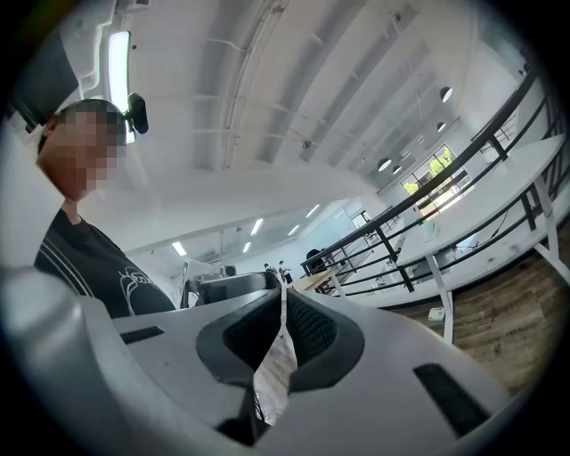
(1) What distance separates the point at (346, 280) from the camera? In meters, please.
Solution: 3.13 metres, roughly.
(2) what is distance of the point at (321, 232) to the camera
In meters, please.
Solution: Maybe 7.01 metres.
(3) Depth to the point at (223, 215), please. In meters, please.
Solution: Depth: 2.46 metres.
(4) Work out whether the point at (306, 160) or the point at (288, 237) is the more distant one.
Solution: The point at (288, 237) is the more distant one.
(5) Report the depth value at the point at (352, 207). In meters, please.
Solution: 6.51 metres, roughly.
